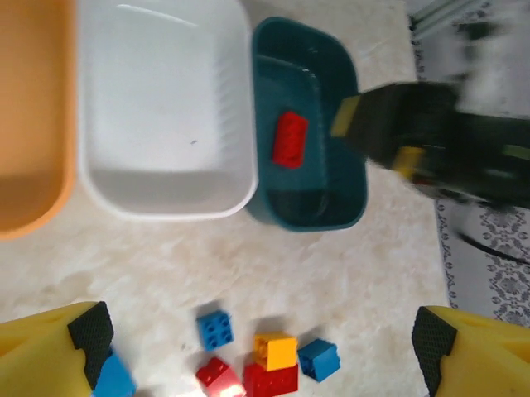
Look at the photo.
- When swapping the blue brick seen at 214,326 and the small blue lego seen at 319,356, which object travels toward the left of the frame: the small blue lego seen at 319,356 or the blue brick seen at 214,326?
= the small blue lego
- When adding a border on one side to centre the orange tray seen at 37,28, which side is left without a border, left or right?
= right
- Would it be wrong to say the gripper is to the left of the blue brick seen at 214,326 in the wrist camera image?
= yes
